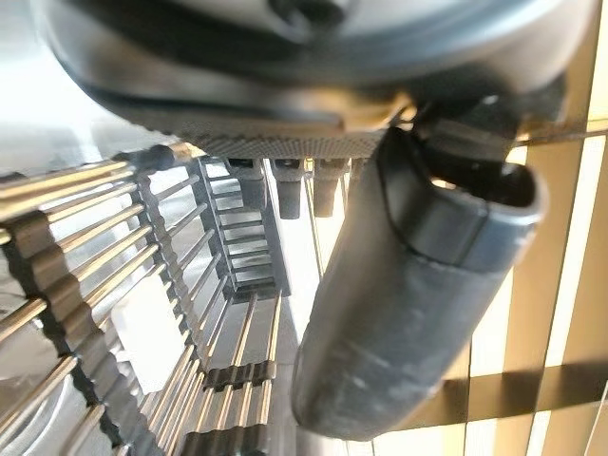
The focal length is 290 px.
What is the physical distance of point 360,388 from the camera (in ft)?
0.22

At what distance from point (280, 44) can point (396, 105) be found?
0.88 inches

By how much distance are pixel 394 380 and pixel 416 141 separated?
5.0cm

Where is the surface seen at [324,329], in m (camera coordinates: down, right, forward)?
(0.021, 0.002, 0.068)

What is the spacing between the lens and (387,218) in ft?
0.17

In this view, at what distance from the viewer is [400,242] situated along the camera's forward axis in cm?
5.0

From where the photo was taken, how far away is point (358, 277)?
0.192 feet

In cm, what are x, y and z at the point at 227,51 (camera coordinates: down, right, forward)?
(-2.9, -1.4, 4.5)

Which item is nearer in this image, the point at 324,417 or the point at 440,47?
the point at 440,47

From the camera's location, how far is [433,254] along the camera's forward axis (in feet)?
0.16

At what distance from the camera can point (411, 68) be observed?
0.05 meters

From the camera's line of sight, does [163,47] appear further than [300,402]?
No

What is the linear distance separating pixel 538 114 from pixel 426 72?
2.3 centimetres

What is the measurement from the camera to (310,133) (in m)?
0.06

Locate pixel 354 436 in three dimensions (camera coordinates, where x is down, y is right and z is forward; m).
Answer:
(0.051, 0.010, 0.076)

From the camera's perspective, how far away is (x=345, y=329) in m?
0.06

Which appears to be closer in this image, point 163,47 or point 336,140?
point 163,47

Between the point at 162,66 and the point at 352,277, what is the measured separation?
51 millimetres

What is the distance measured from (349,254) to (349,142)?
0.091ft

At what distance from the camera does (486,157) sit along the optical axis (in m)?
0.06

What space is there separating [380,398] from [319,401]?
0.055ft
